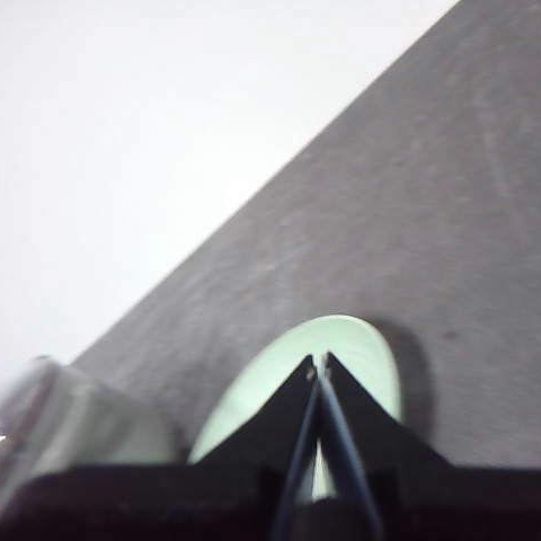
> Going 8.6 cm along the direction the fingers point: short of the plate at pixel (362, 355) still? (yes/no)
yes
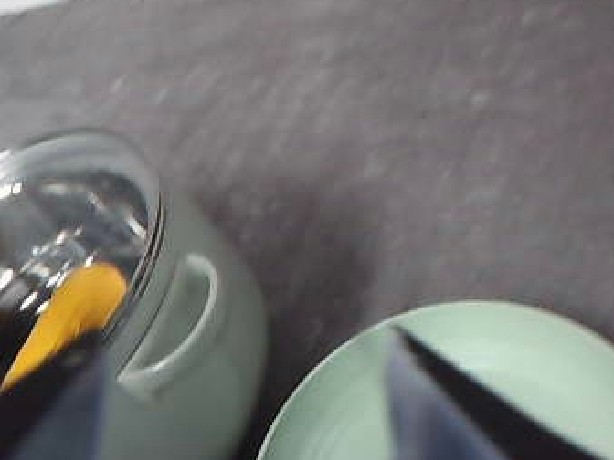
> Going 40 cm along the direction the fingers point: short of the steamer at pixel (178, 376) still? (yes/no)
no
